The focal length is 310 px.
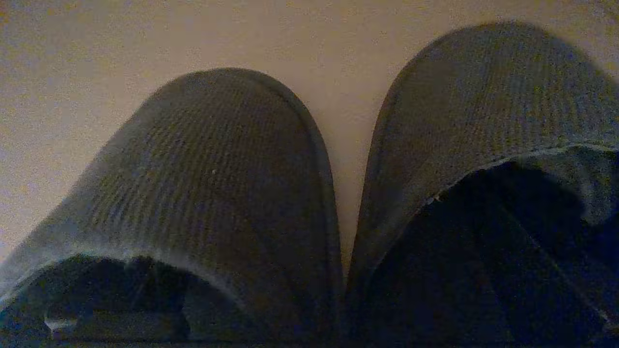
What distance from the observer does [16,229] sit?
0.519 feet

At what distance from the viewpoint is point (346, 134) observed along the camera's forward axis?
0.163m

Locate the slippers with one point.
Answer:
(232, 183)
